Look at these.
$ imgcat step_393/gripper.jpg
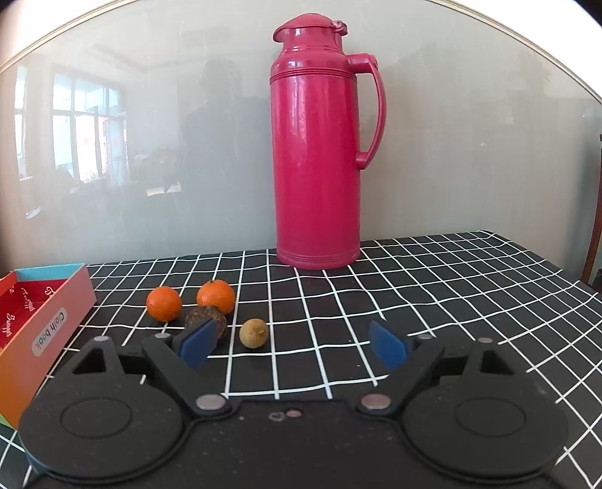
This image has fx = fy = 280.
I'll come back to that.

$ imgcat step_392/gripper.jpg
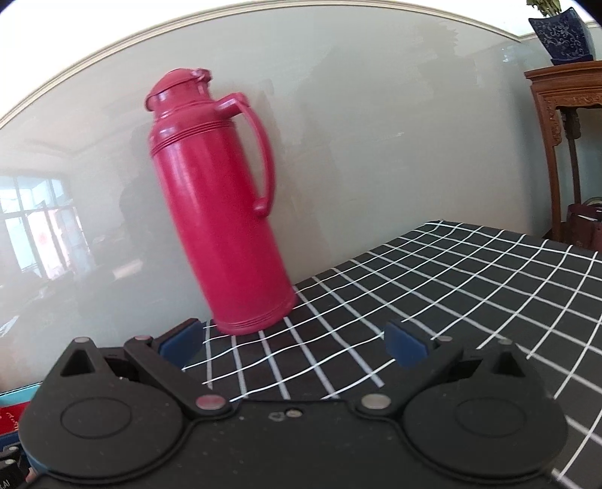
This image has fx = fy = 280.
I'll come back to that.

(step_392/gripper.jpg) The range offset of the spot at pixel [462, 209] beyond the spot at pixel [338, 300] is 0.207 meters.
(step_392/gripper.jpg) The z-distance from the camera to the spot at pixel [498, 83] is 0.571 meters.
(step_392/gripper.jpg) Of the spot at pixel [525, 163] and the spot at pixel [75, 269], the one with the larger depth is the spot at pixel [525, 163].
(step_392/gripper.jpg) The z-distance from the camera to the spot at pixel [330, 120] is 0.469 meters.
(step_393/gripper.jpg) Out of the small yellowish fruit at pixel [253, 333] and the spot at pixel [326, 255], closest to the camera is the small yellowish fruit at pixel [253, 333].
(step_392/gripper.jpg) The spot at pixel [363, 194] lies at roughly 0.511 meters from the camera.
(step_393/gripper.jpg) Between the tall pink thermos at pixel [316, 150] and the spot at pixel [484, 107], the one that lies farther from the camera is the spot at pixel [484, 107].
